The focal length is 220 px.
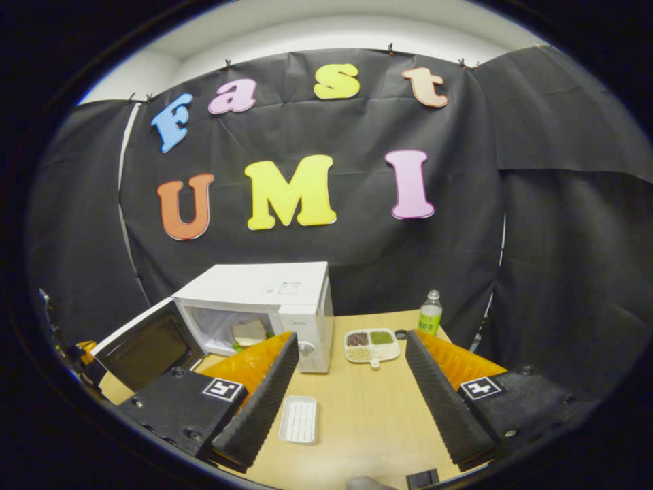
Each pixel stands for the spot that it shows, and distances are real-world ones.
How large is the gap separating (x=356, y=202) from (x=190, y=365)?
836 mm

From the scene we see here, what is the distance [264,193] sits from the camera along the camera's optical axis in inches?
32.25

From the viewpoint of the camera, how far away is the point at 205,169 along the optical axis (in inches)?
31.00

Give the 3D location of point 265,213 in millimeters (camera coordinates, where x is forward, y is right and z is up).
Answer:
(833, -243, 142)

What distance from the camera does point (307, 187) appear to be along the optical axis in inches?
31.74

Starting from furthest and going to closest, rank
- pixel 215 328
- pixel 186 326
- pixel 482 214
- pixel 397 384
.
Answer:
pixel 482 214, pixel 215 328, pixel 186 326, pixel 397 384

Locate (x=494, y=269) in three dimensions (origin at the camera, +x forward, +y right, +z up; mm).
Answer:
(755, 750, -120)

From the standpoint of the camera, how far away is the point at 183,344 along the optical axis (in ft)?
1.468

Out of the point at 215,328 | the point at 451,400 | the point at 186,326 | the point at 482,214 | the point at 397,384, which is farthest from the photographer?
the point at 482,214

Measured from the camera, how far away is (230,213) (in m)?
0.832

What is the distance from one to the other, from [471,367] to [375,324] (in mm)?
654

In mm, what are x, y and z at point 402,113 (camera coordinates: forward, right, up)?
(681, 287, 603)

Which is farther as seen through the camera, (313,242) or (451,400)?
(313,242)

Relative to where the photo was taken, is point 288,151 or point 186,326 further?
point 288,151

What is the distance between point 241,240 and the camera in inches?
33.57

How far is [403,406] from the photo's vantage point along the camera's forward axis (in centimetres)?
32.7

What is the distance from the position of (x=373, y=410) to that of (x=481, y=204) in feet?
2.911

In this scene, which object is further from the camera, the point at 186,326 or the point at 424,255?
the point at 424,255

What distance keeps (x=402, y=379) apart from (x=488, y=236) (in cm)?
71.8

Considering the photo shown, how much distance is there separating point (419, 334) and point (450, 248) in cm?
77.5

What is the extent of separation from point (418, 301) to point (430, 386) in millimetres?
851

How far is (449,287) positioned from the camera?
2.646ft

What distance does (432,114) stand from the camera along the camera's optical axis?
25.99 inches
